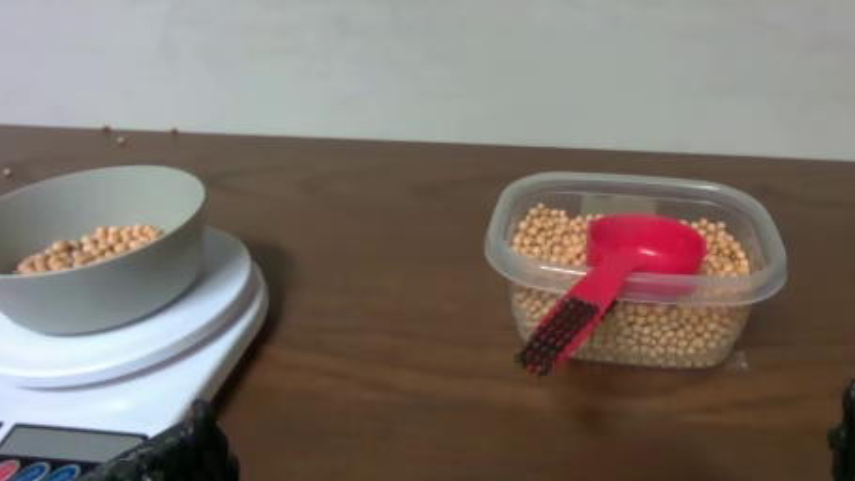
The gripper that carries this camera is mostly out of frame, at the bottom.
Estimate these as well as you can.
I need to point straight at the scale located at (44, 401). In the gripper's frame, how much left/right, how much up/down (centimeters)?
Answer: 23.3 cm left and 12.0 cm down
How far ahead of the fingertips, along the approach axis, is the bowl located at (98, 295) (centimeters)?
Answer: about 18.0 cm
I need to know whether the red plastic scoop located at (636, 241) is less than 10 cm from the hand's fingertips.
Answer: no
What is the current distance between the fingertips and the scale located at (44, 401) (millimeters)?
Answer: about 308 mm
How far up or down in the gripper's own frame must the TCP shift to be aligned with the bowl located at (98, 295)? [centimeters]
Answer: 7.1 cm down
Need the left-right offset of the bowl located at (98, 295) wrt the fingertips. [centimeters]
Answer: 20.3 cm left
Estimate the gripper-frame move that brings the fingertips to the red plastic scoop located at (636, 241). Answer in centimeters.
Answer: 6.3 cm right, 6.9 cm down and 23.9 cm forward
